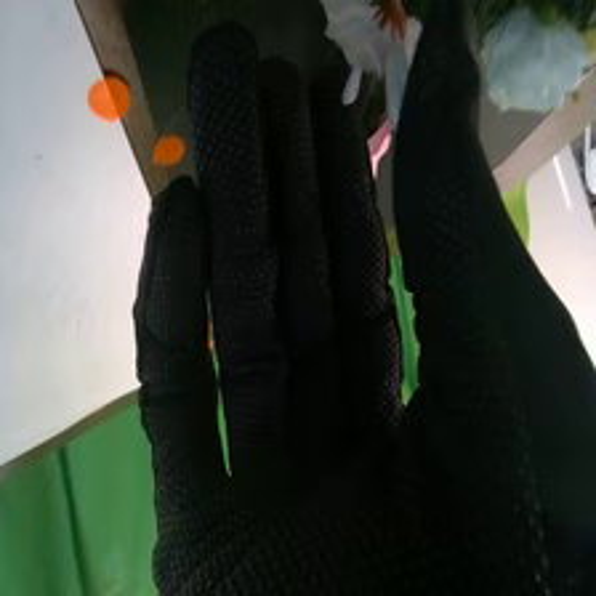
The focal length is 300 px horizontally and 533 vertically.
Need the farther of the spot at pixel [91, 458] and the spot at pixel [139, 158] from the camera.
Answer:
spot at pixel [91, 458]
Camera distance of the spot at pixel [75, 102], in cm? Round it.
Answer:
10
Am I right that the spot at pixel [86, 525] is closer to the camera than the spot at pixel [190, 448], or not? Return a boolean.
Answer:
false
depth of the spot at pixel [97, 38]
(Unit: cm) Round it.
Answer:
9
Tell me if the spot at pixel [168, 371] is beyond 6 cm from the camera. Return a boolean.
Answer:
true
